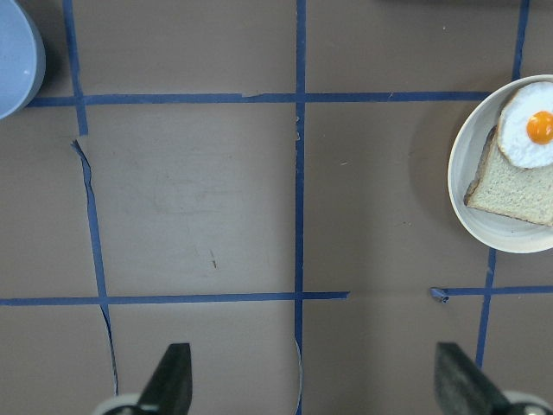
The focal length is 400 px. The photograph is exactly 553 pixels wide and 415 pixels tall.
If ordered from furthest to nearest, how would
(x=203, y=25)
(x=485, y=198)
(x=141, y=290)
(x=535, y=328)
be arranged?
(x=535, y=328) > (x=141, y=290) > (x=485, y=198) > (x=203, y=25)

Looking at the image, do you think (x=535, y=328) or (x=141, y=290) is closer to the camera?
(x=141, y=290)

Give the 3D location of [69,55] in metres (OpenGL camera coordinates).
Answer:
(-0.221, 0.162, -0.423)

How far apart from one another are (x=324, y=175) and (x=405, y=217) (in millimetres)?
111

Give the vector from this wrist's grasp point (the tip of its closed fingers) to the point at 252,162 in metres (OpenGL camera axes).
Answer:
(-0.042, 0.111, -0.297)

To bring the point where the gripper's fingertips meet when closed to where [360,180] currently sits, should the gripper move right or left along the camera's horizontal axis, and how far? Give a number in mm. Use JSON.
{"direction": "right", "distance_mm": 83}

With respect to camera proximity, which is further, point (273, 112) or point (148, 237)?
point (148, 237)

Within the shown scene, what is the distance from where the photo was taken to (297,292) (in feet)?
1.63

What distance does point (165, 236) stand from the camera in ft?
1.56

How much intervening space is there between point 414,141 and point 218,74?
0.761 ft

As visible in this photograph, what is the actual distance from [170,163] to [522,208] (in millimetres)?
406

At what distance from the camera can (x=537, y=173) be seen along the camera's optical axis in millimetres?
451

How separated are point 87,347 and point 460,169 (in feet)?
1.65

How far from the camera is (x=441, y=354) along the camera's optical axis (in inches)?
5.48

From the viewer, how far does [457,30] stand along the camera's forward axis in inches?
16.96

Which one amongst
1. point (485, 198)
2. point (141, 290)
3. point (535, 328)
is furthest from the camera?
point (535, 328)

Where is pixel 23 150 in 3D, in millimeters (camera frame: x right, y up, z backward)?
(-284, 65, -445)

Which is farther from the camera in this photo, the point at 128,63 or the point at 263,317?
the point at 263,317

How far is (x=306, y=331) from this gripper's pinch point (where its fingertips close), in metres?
0.36

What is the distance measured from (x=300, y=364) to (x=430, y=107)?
0.35 metres

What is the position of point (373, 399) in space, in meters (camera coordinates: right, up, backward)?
(0.128, -0.257, -0.539)

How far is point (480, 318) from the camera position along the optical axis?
0.52m

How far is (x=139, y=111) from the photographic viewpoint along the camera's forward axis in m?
0.44

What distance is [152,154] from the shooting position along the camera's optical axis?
0.45 meters

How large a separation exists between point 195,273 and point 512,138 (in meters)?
0.39

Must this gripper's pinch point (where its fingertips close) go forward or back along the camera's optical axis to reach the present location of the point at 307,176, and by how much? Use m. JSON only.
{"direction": "forward", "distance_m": 0.303}

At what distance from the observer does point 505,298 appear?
510 mm
